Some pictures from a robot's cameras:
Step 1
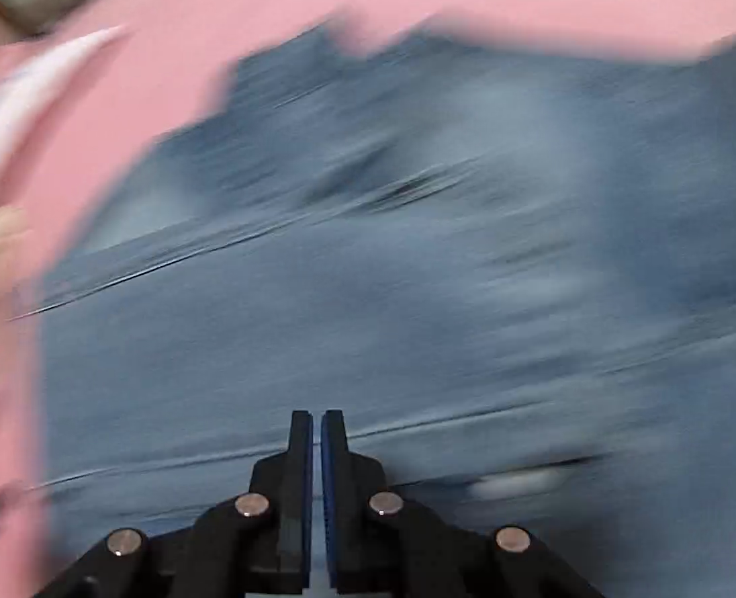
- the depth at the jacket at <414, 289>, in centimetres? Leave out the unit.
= 20.2
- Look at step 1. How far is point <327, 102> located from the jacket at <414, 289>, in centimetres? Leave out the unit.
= 14.5
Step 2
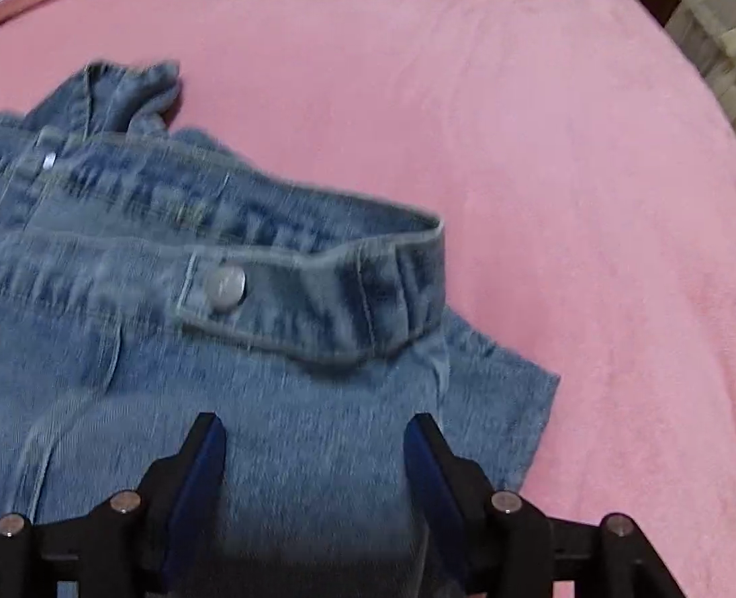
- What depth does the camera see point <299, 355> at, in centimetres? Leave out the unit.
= 14.6
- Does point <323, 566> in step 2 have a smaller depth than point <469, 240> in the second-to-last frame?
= Yes.
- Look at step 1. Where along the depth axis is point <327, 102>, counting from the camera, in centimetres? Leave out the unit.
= 25.4
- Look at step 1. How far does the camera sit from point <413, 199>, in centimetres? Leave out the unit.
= 21.7
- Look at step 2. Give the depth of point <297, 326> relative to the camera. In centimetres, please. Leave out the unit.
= 14.4
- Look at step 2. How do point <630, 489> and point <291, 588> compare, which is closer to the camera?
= point <291, 588>
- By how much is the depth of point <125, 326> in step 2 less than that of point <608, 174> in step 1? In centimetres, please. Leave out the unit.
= 4.3
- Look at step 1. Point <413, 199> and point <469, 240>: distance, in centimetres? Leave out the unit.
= 3.9
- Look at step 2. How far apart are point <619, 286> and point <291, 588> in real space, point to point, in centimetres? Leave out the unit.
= 21.1
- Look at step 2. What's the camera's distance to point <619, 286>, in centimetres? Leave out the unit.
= 19.9
